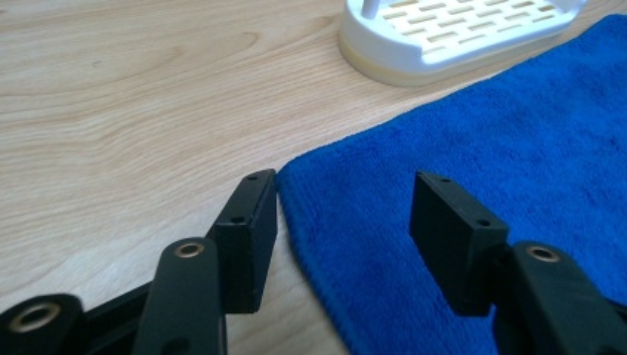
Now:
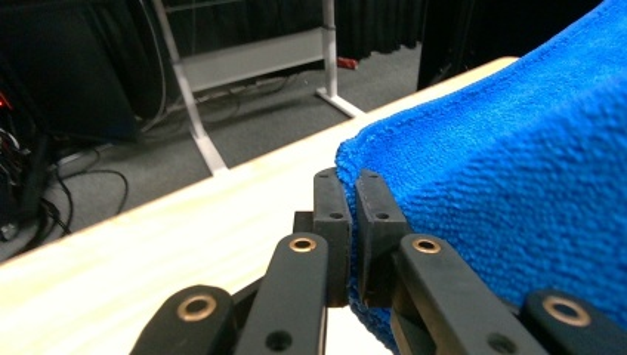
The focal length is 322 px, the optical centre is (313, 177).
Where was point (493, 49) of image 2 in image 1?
out of view
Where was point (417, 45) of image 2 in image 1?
out of view
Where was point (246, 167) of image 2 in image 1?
out of view
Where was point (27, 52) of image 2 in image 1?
out of view
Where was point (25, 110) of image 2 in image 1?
out of view
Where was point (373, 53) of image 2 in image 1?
out of view
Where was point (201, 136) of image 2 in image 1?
out of view
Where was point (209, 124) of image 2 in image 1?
out of view
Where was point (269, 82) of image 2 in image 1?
out of view
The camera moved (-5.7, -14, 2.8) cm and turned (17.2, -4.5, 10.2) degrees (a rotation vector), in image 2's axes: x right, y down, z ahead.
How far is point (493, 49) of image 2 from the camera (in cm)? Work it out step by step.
In image 1: out of view, so can't triangulate
Depth by eye ≈ 112.5 cm
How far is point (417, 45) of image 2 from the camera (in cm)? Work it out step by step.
In image 1: out of view, so can't triangulate
Depth by eye ≈ 246.8 cm
